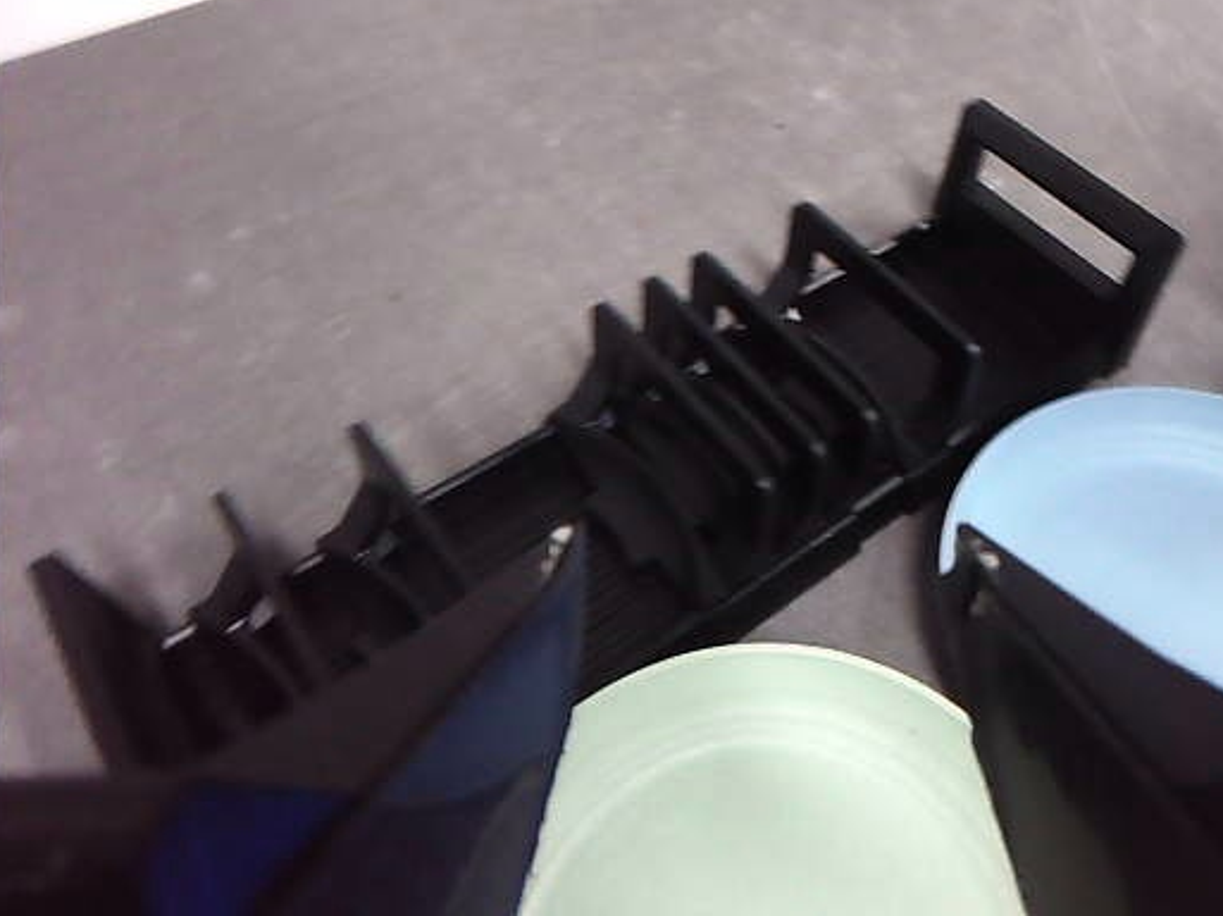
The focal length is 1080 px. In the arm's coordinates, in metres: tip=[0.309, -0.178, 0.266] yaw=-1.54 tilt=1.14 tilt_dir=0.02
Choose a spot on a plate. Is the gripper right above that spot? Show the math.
Plate: pixel (1193, 516)
Spot straight below the gripper: below the image
Gap right in the image ≈ 0.176 m
Gap up in the image ≈ 0.185 m
Image right, in the arm's axes = (cos(yaw), sin(yaw)) = (cos(-1.54), sin(-1.54)) = (0.031, -1.000)
Image up, in the arm's axes = (-sin(yaw), cos(yaw)) = (1.000, 0.031)
Move = gap right × image right + gap up × image up = 0.176 × (0.031, -1.000) + 0.185 × (1.000, 0.031) = (0.190, -0.170) m
Goal = tip + move = (0.309, -0.178) + (0.190, -0.170) = (0.499, -0.348) m
Distance to move = √(0.190² + (-0.170)²) = 0.255 m
Lined up (within 0.02 m)? 0.255 ≥ 0.02, so no
